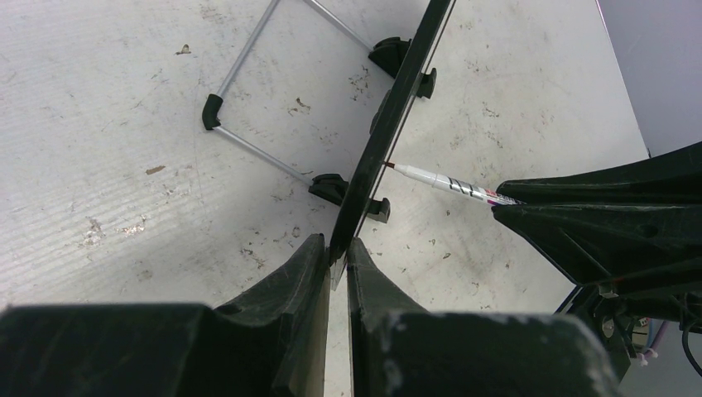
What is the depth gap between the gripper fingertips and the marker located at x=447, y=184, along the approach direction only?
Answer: 0.083 meters.
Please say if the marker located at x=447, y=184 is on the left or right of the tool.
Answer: Right.
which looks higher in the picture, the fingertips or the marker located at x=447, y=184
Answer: The marker located at x=447, y=184.
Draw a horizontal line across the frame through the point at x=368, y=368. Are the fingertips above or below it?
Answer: Above.
